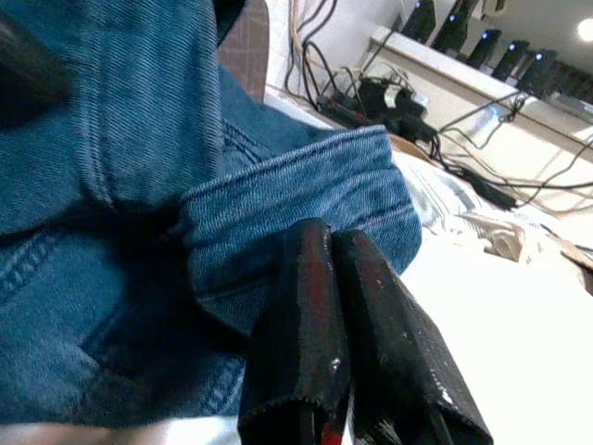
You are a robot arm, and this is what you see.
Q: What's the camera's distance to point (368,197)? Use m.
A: Roughly 0.129 metres.
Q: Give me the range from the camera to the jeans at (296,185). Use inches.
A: Roughly 4.5 inches.
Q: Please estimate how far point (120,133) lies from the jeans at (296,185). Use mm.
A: Roughly 52 millimetres.
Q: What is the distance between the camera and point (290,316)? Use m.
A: Roughly 0.061 metres.
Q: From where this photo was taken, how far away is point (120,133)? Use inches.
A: Roughly 4.1 inches.
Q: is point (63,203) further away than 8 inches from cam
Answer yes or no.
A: No.
